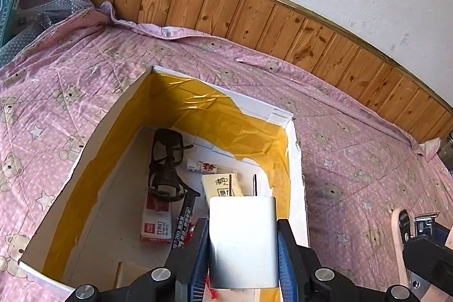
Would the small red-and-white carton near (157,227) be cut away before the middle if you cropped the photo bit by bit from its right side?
no
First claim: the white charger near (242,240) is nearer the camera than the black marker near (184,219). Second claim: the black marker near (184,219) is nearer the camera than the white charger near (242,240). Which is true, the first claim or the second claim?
the first claim
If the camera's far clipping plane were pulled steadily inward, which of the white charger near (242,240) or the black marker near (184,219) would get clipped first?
the black marker
